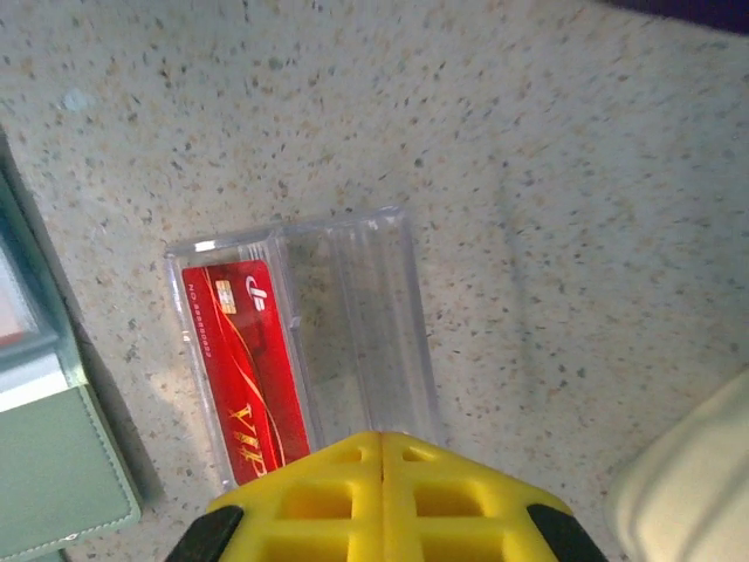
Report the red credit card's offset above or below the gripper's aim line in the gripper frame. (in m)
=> up: 0.006
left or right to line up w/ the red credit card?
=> left
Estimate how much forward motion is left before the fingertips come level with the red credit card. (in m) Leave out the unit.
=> 0.059
